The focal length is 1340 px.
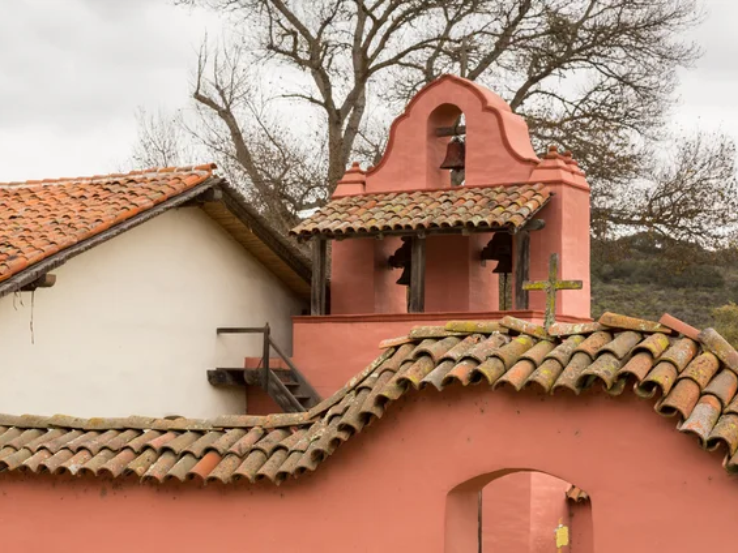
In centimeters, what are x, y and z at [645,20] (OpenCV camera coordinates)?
(496, -460, 2397)

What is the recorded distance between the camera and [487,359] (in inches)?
305

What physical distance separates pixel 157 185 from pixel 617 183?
10.6 m

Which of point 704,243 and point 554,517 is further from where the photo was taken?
point 704,243

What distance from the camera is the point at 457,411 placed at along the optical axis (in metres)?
7.88

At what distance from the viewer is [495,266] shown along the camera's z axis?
59.1 ft

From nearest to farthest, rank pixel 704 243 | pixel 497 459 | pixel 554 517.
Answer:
pixel 497 459 → pixel 554 517 → pixel 704 243

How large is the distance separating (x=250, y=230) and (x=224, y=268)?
25.1 inches

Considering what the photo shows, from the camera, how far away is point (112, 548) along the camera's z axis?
8.85 m

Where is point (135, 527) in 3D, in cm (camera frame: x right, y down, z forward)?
(-153, 165, 877)

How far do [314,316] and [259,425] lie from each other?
8.35 m

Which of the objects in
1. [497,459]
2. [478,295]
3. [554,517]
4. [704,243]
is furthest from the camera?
[704,243]

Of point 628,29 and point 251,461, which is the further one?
point 628,29

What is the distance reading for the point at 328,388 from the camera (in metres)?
16.6

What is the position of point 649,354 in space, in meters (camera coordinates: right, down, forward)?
(1.56, 0.43, 7.42)

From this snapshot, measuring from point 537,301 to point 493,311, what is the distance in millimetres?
848

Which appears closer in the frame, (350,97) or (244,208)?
(244,208)

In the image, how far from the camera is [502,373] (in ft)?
25.0

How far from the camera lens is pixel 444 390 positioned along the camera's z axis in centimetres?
793

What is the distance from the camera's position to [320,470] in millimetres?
8250

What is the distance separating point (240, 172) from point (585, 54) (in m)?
6.95

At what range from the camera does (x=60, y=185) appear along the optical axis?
651 inches

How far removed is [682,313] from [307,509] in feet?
96.6
